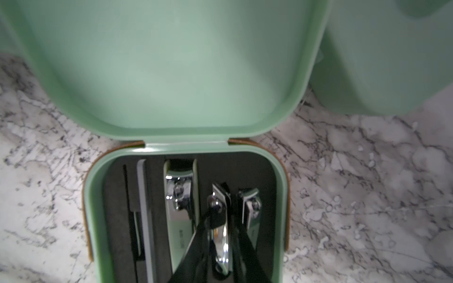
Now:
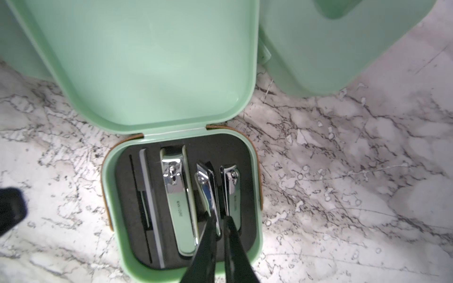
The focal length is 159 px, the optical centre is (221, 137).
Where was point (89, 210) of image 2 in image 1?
[66, 226]
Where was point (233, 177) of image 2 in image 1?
[254, 208]
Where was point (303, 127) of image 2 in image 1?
[341, 150]
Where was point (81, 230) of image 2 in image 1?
[54, 250]
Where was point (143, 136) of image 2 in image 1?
[144, 145]
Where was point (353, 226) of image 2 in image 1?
[382, 270]
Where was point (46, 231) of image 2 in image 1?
[8, 247]
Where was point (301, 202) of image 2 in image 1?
[326, 238]
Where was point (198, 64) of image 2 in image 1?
[234, 56]
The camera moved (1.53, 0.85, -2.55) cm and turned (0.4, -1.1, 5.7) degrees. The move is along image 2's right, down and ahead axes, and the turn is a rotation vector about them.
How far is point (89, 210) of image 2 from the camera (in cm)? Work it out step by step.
Same point in image 1: (66, 226)
Lens distortion: small, but non-square pixels can throw off triangulation
Depth ≈ 13.1 cm
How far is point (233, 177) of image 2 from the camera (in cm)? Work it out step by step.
Same point in image 1: (254, 208)
Lens distortion: small, but non-square pixels can throw off triangulation
Depth ≈ 11.6 cm
